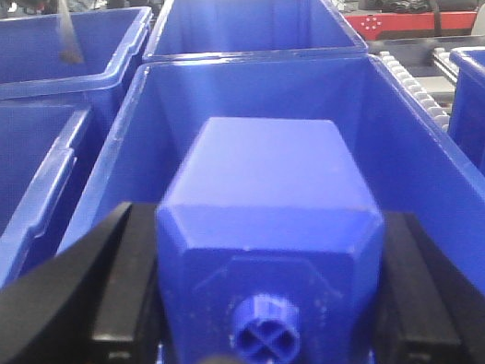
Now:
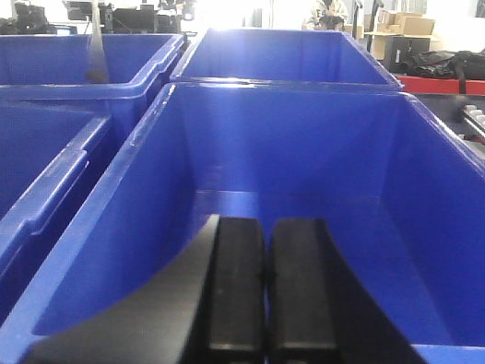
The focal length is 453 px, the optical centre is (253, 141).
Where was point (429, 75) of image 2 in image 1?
[403, 10]
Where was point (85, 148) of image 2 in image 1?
[71, 146]
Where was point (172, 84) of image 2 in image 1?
[146, 65]
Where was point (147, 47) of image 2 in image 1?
[118, 24]
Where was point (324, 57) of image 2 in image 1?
[294, 13]
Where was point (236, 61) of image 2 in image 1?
[208, 24]
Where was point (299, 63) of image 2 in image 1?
[270, 21]
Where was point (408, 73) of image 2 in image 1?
[383, 10]
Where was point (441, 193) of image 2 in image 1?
[403, 153]
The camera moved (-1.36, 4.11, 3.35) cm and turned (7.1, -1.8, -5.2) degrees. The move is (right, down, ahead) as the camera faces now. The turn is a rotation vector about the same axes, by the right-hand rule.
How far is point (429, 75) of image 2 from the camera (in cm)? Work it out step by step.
Match in image 1: (403, 10)
Lens distortion: small
With the camera's turn undone = (403, 10) rotated by (-7.1, 1.8, 5.2) degrees = (423, 82)
Parallax in y = 82 - 75 = 7 px, too small to triangulate
Depth ≈ 239.2 cm
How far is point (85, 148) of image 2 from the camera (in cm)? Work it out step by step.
Match in image 1: (71, 146)
Lens distortion: small
With the camera's turn undone = (71, 146) rotated by (-7.1, 1.8, 5.2) degrees = (84, 186)
Parallax in y = 186 - 148 = 38 px
Pixels from centre = 186 - 141 = 45 px
Depth = (focal length · move down - pixels from centre · move ahead) / parallax = (453 · 4.11 - 45 · 3.35) / 38 = (1861.83 - 150.75) / 38 = 1711.08 / 38 = 45.0 cm
